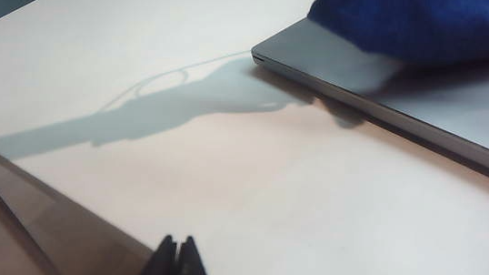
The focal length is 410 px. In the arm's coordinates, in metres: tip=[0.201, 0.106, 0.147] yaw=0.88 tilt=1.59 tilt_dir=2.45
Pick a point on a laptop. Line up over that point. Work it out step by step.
Laptop: pixel (432, 99)
Spot straight below the gripper: below the image
Error right in the image ≈ 0.135 m
Error up in the image ≈ 0.190 m
Image right, in the arm's axes = (cos(yaw), sin(yaw)) = (cos(0.88), sin(0.88)) = (0.637, 0.771)
Image up, in the arm's axes = (-sin(yaw), cos(yaw)) = (-0.771, 0.637)
Move = error right × image right + error up × image up = 0.135 × (0.637, 0.771) + 0.190 × (-0.771, 0.637) = (-0.060, 0.225) m
Target = tip + move = (0.201, 0.106) + (-0.060, 0.225) = (0.141, 0.331) m
Length of the move = √((-0.060)² + 0.225²) = 0.233 m
Lined up before the move (within 0.02 m)? 0.233 ≥ 0.02, so no
